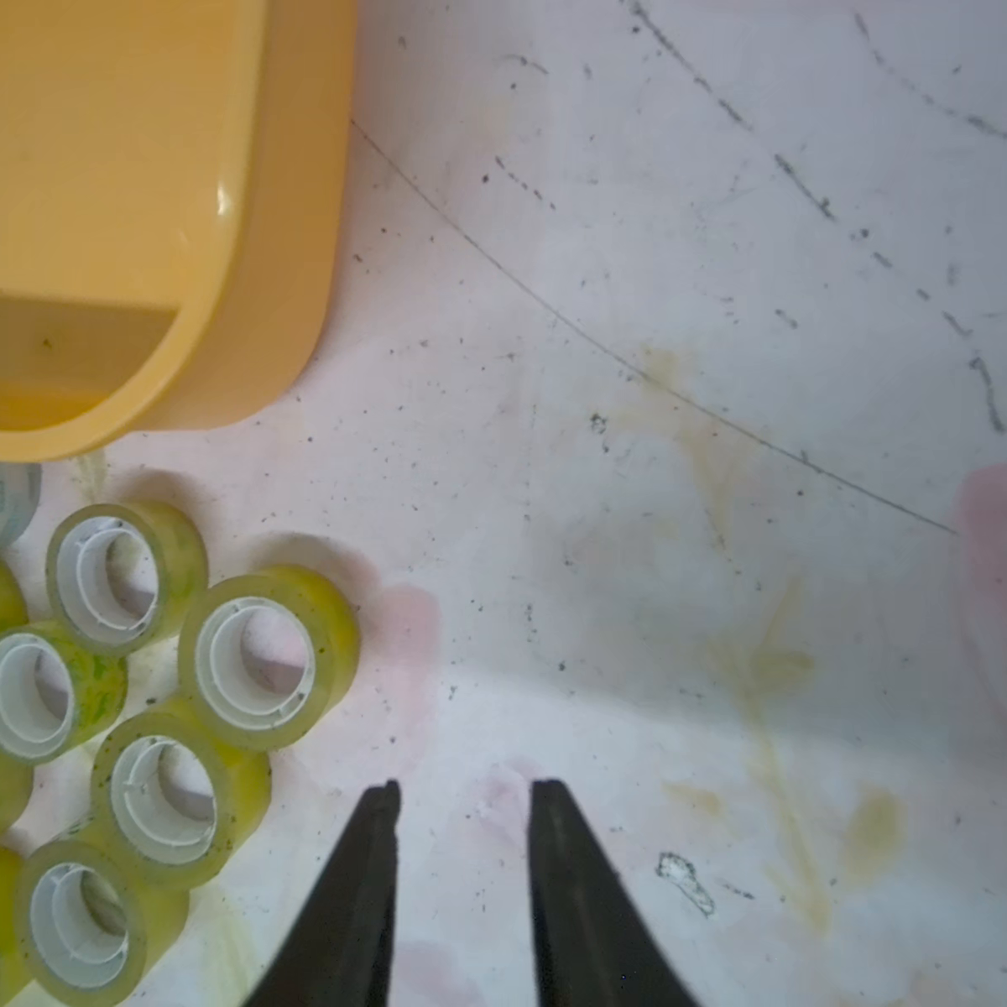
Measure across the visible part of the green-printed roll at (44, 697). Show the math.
Actual span ~ 4.0 cm
Edge pixels: (12, 756), (76, 642)
Span in pixels = sqrt((76 - 12)**2 + (756 - 642)**2) = 131 px
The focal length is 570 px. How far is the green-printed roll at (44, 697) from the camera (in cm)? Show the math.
Depth = focal length * actual span / span in pixels = 570 * 4.0 / 131 = 17.4 cm
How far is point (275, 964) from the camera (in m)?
0.06
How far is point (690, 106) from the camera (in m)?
0.14
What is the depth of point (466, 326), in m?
0.16
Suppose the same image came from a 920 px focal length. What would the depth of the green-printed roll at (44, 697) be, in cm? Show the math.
Depth = focal length * actual span / span in pixels = 920 * 4.0 / 131 = 28.1 cm
